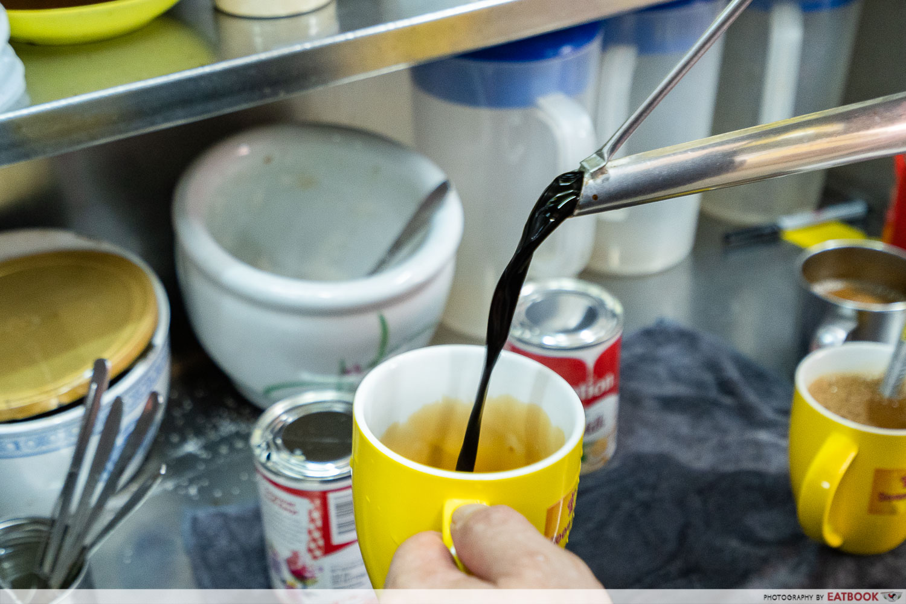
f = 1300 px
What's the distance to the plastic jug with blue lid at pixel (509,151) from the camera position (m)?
It's about 0.930 meters away.
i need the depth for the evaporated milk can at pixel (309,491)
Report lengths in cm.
The camera is 71.7 centimeters from the evaporated milk can at pixel (309,491).
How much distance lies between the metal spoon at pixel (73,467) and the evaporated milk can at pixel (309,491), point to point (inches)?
Just about 5.7 inches.
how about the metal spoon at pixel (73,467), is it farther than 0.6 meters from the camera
Yes
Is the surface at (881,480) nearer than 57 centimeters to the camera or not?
No
